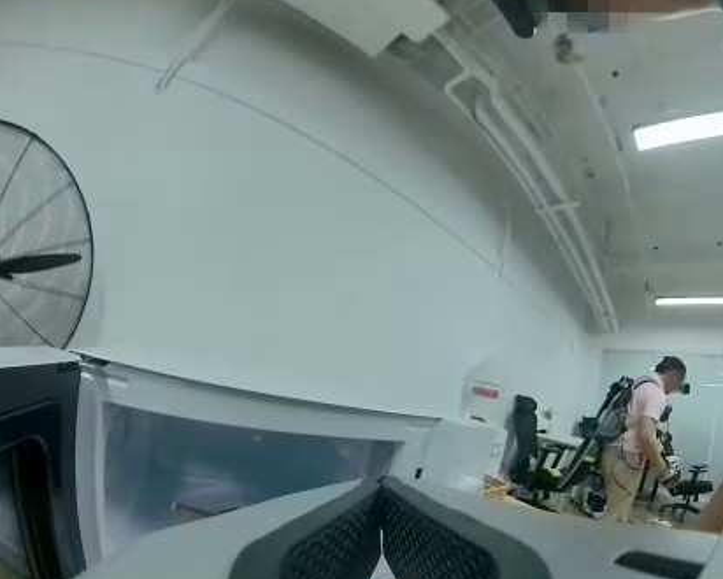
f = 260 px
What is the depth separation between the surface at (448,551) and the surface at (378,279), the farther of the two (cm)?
It's 143.8 cm farther away.
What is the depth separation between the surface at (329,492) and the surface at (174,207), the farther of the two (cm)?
It's 91.6 cm farther away.
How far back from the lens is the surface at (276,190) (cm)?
The camera is 124.6 cm from the surface at (276,190).
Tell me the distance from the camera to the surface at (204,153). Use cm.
Roughly 108.9 cm.
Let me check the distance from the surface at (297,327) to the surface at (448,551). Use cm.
I get 120.3 cm.
